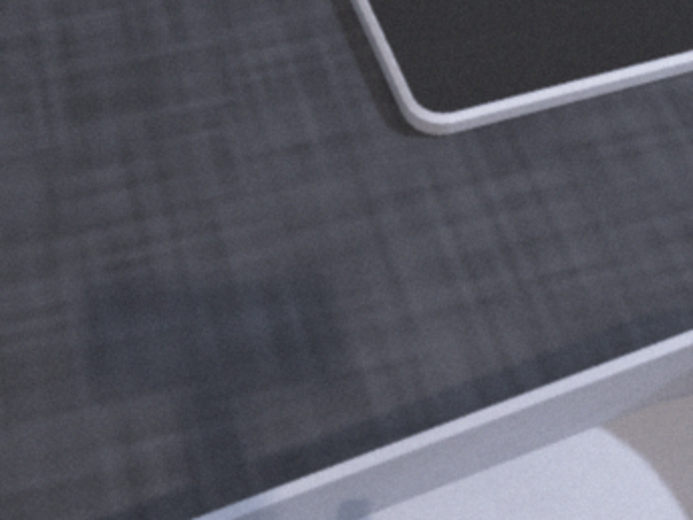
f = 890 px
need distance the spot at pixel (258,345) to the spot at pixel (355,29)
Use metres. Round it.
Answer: 0.11 m.
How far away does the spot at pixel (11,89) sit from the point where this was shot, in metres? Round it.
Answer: 0.26 m.
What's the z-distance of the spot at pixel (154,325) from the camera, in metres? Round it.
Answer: 0.23 m.
